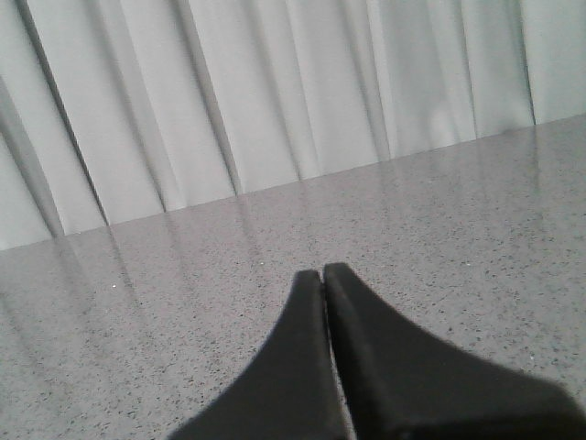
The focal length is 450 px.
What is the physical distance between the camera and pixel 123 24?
0.679 metres

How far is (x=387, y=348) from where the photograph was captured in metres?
0.072

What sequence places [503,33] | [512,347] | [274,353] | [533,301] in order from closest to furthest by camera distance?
[274,353], [512,347], [533,301], [503,33]

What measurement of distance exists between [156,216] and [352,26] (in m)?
0.429

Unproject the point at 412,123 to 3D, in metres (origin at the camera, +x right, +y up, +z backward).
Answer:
(0.206, 0.121, -0.717)

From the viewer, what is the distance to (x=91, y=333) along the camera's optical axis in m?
0.427

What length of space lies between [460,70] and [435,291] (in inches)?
18.06

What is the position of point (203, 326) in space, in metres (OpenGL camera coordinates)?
(-0.069, -0.111, -0.393)

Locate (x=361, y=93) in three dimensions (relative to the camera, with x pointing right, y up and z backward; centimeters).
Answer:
(12.1, 16.4, -69.7)

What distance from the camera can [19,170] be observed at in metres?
0.727

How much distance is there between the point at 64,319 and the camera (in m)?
0.470

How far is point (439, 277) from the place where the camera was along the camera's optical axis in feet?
1.253

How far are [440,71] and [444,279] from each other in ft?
1.421

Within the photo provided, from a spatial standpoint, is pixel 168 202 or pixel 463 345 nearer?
pixel 463 345

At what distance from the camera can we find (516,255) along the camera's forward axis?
1.271 feet

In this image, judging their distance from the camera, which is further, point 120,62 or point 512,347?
point 120,62

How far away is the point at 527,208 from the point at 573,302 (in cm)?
17.8

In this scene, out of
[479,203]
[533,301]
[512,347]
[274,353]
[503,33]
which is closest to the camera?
[274,353]

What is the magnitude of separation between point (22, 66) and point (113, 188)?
8.77 inches

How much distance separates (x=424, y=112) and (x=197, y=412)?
57.6 cm

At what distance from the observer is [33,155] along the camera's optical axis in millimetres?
723

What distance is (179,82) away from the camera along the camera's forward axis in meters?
0.689

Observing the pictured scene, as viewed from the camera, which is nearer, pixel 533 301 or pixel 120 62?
pixel 533 301
